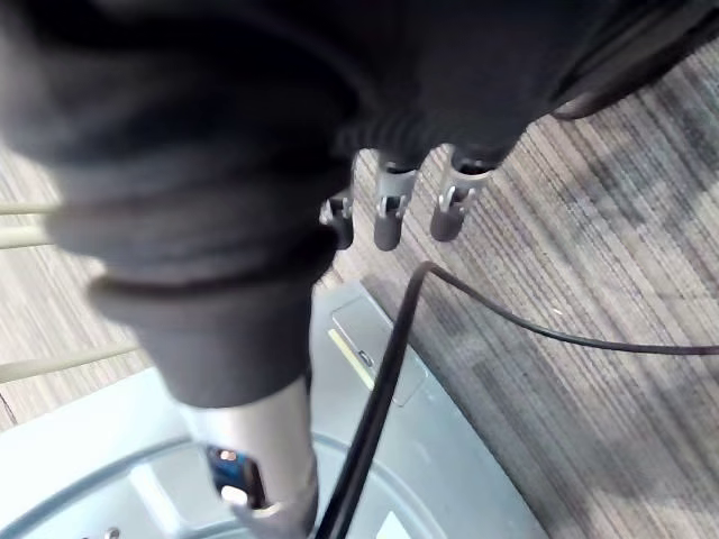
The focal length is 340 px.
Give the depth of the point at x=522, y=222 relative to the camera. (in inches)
15.4
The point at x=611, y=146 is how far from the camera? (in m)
0.333
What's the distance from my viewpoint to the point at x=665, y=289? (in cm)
34.4
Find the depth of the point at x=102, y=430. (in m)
0.247
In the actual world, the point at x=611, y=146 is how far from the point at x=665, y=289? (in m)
0.156
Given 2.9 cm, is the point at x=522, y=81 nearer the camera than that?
No.
